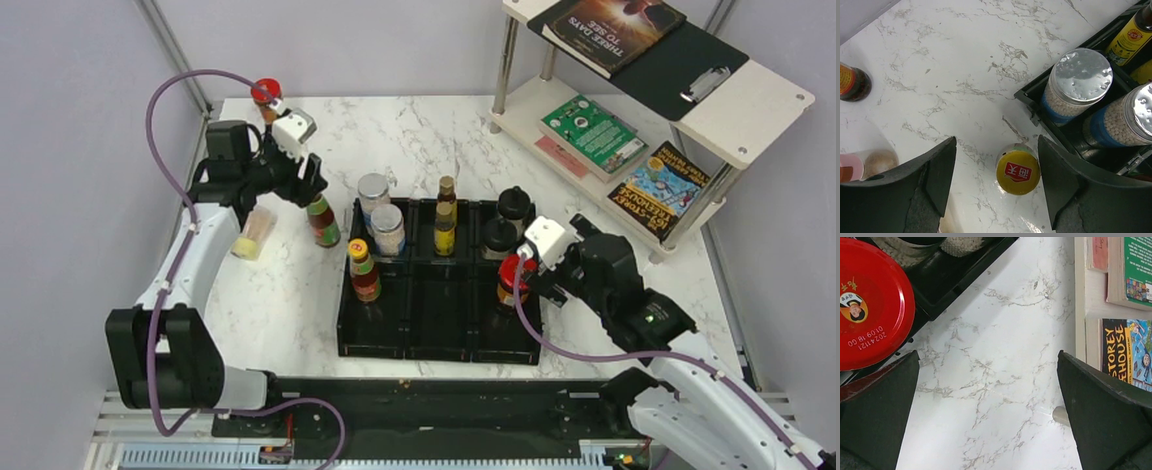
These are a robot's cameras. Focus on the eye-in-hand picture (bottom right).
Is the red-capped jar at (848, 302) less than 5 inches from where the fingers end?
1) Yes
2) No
1)
